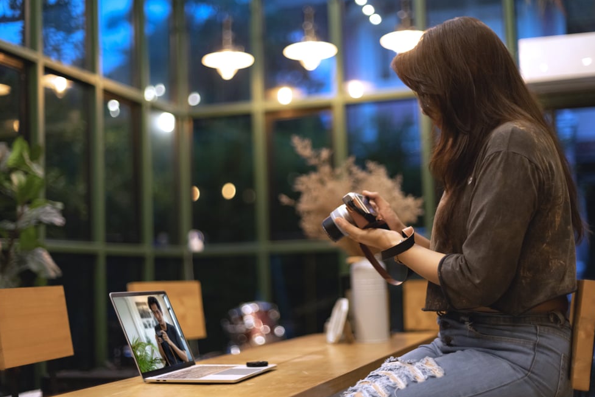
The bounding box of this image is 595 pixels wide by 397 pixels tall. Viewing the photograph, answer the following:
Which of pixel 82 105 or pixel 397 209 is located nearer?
pixel 397 209

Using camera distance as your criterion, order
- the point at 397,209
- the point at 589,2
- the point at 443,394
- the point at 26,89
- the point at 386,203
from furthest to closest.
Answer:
the point at 589,2, the point at 26,89, the point at 397,209, the point at 386,203, the point at 443,394

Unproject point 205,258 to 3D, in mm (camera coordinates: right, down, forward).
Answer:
(-826, 539, 6478)

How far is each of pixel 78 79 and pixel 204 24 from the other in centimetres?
179

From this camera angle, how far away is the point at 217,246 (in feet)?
21.2

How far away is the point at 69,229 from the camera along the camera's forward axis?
5016 millimetres

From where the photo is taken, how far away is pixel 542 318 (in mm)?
1484

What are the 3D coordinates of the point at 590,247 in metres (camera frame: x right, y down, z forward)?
(1.83, 0.31, 4.50)

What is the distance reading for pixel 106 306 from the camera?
17.6 feet

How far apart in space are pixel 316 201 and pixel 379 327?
36.6 inches

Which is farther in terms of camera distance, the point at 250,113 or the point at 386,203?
the point at 250,113

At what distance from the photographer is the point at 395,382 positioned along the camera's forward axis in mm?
1465

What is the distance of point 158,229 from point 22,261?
2.28 m

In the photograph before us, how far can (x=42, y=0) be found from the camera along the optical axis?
4.89 m

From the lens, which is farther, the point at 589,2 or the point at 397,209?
the point at 589,2

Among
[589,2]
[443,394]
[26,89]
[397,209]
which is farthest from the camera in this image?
[589,2]

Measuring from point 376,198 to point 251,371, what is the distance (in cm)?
57

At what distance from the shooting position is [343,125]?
624 centimetres

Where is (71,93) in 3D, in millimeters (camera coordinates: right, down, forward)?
(-1622, -754, 5182)

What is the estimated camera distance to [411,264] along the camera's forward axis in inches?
61.6

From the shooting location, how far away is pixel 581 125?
503 cm

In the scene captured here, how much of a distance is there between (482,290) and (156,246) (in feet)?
16.5

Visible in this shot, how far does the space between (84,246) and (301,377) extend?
366cm
